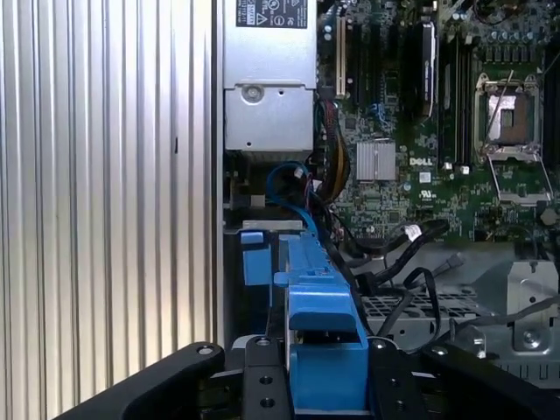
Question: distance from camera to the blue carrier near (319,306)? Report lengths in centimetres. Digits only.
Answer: 10.7

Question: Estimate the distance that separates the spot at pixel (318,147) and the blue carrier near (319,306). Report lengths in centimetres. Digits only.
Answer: 29.7

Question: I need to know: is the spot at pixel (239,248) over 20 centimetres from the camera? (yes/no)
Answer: yes

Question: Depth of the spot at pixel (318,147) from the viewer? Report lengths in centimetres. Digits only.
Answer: 38.4

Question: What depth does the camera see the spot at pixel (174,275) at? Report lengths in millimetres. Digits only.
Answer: 415

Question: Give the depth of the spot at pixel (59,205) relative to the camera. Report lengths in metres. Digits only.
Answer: 0.408

